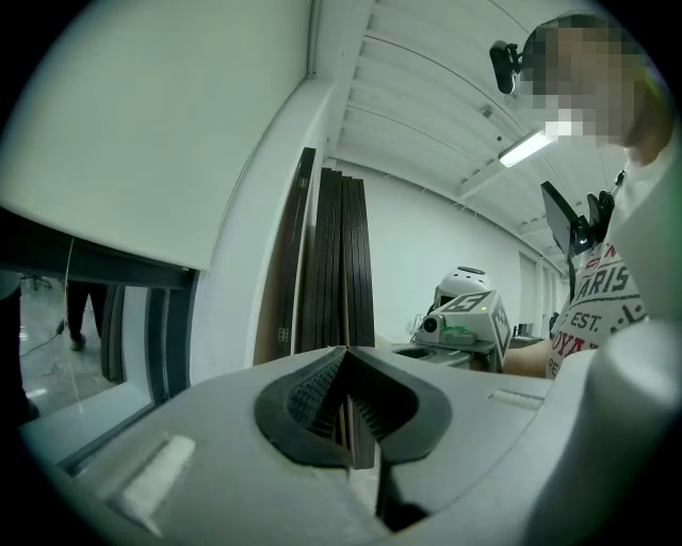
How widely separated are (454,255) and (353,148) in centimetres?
193.1

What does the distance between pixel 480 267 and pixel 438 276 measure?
89.4 centimetres

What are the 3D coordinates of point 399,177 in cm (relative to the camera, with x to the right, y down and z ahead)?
(78.0, -127.9, 195.4)

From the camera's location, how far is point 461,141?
3.986 ft

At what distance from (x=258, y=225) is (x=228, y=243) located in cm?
13.8

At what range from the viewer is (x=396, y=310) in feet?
5.558

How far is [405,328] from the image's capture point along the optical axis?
1679mm

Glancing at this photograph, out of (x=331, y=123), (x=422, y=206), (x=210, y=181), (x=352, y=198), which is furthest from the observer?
(x=422, y=206)

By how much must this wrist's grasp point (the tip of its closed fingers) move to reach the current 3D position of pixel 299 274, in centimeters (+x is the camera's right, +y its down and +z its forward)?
(-18.6, -3.8, 55.7)

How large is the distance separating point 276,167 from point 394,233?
1.518 metres

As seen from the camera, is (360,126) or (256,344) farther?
(360,126)

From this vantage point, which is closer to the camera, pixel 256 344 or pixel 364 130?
pixel 256 344

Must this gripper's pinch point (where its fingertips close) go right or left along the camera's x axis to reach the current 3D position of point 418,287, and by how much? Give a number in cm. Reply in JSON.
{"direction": "right", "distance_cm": 88.3}

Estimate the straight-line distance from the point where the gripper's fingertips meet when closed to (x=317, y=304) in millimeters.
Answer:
631

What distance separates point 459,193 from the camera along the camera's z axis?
1887 mm

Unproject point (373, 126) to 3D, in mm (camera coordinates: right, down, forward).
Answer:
(339, -1562, 1372)

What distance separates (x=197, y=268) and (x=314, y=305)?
511 mm

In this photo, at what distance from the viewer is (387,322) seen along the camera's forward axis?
65.45 inches

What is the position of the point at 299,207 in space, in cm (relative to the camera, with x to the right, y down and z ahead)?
(-18.3, -27.6, 66.0)

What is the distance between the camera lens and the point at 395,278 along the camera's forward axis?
5.719 feet

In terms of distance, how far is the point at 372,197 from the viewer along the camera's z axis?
1.847 m

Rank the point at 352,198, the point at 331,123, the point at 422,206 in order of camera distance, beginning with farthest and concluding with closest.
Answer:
the point at 422,206, the point at 331,123, the point at 352,198

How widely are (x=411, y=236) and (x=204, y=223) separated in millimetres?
1958

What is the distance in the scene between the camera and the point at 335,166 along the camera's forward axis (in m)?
1.796

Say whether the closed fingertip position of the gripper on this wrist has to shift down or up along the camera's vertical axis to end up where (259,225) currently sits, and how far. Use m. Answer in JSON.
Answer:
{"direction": "up", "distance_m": 0.230}

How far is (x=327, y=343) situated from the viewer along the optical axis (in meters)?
0.701
